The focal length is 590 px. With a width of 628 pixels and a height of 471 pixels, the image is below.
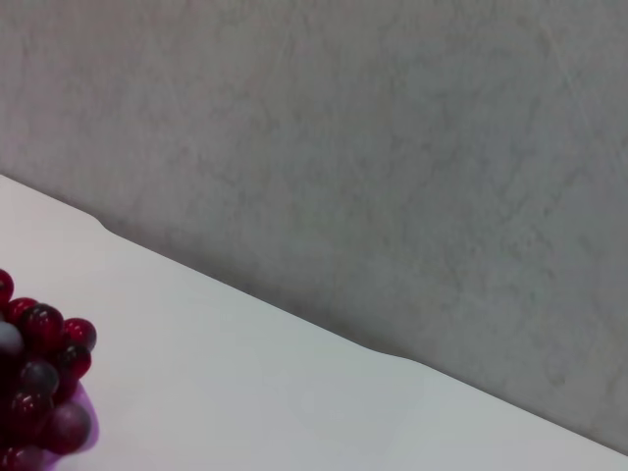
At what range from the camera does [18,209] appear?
2.119ft

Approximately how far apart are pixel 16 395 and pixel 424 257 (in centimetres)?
41.9

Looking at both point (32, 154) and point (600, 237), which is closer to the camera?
point (600, 237)

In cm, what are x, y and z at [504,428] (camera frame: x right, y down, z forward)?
(15.9, 16.6, 51.9)

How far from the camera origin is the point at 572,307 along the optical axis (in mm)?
532

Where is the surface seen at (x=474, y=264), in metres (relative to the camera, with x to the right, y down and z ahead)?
(0.145, 0.026, 0.560)

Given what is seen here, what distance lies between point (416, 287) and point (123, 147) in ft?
1.242

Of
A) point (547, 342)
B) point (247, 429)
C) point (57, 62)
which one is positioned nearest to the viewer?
point (247, 429)

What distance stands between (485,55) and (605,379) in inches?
12.08

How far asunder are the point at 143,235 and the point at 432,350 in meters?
0.360

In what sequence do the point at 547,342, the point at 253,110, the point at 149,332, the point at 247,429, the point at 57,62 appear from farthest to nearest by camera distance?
the point at 57,62
the point at 253,110
the point at 547,342
the point at 149,332
the point at 247,429

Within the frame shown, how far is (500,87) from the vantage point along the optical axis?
1.746 feet

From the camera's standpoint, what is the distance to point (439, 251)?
0.571 meters

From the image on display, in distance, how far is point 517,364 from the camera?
0.561 meters

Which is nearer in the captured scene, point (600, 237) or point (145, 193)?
point (600, 237)

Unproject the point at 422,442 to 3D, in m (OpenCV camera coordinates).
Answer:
(0.076, 0.154, 0.449)

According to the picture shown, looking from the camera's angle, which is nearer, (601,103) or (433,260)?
(601,103)

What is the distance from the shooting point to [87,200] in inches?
28.80

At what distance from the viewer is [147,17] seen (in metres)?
0.663

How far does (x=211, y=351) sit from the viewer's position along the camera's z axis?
47.7 cm

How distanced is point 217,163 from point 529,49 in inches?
13.15

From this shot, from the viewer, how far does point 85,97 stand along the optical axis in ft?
2.331

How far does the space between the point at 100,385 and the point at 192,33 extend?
0.407 m
